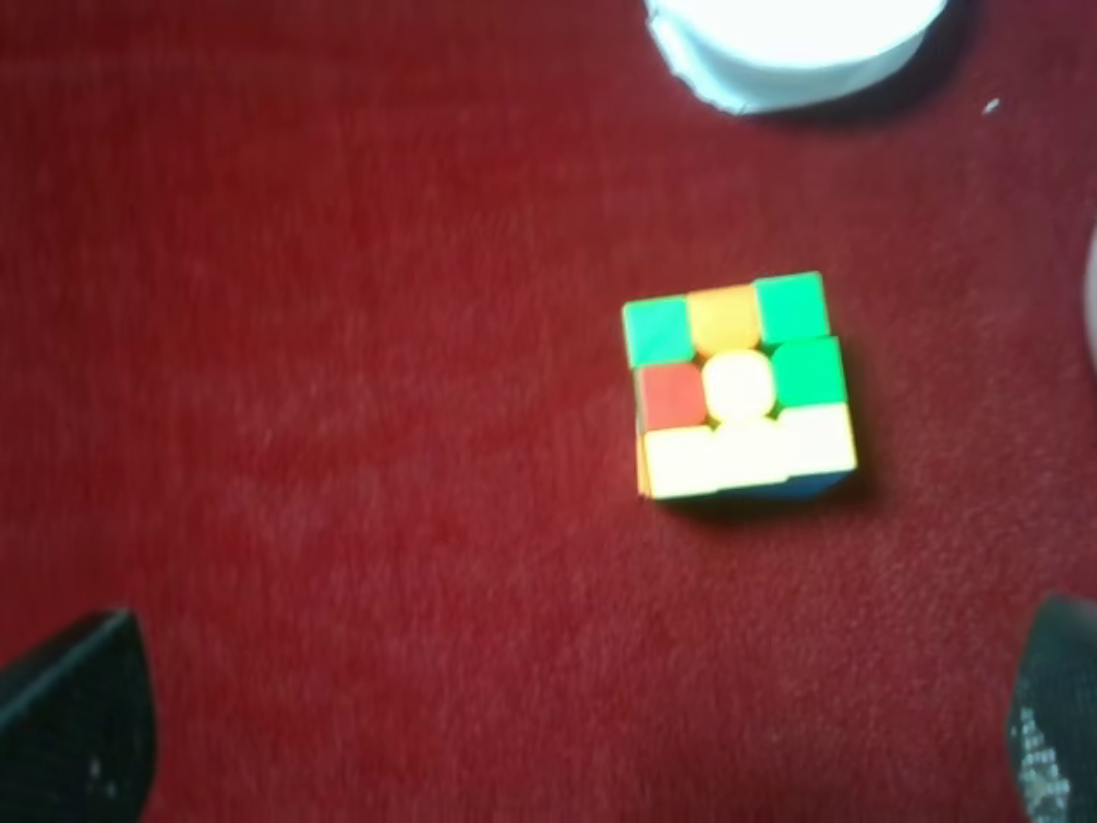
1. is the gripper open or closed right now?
The gripper is open, with its two fingers wide apart.
2. What's the actual width across the small multicoloured puzzle cube at <737, 391>? Answer in a sentence.
It measures about 5.5 cm.
3. For this image, determine the depth of the small multicoloured puzzle cube at <737, 391>. Tell me briefly.
27.8 cm or so.
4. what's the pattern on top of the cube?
3x3 grid of mixed-colour squares
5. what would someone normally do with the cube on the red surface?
It's a puzzle toy you twist to get each side to a single colour.
